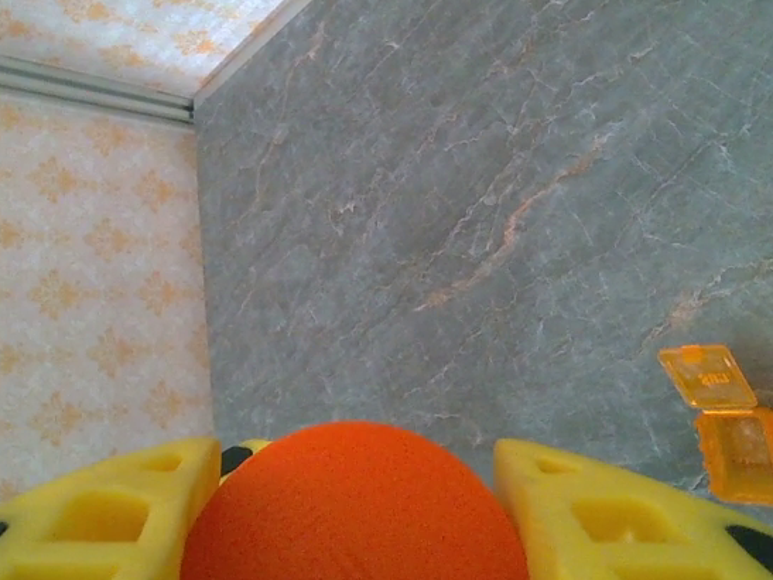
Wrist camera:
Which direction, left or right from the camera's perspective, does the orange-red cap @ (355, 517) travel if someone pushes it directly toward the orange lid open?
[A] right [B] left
A
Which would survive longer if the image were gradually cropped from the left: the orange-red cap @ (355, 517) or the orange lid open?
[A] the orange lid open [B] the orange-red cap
A
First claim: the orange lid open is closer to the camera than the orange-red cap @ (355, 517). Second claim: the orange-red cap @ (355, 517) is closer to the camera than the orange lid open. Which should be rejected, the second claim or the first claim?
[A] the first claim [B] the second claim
A
